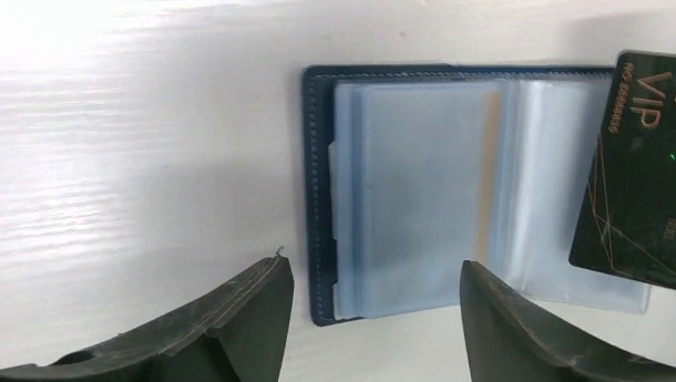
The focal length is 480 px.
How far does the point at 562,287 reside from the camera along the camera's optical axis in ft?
0.706

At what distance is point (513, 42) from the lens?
188 millimetres

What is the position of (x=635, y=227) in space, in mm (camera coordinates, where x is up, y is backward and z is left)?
(-14, -173, -114)

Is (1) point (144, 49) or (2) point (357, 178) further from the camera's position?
(2) point (357, 178)

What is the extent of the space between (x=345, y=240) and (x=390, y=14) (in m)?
0.085

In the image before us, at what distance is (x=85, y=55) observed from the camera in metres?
0.155

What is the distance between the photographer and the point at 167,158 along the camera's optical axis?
16.9 cm

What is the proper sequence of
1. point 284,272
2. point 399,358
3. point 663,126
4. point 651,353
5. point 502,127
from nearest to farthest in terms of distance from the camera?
point 284,272
point 663,126
point 502,127
point 399,358
point 651,353

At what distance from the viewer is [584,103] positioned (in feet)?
0.647

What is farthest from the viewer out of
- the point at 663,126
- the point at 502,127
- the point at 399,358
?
the point at 399,358

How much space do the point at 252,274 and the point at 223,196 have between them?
5.7 cm

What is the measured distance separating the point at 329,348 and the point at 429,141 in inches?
3.84

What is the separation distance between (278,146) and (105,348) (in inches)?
4.12

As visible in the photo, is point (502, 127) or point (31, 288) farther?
point (502, 127)

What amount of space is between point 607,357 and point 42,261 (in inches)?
6.73

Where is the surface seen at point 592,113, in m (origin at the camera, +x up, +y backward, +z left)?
(0.034, -0.199, -0.110)

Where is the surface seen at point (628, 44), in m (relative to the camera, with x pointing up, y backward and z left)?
(0.065, -0.201, -0.128)

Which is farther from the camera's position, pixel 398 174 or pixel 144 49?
pixel 398 174

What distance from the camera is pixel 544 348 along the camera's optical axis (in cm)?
7.5

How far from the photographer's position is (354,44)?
0.173 meters

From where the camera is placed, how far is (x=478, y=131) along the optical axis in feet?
0.621

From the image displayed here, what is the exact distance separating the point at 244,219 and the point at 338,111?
0.053m

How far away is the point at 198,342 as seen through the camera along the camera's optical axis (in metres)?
0.084
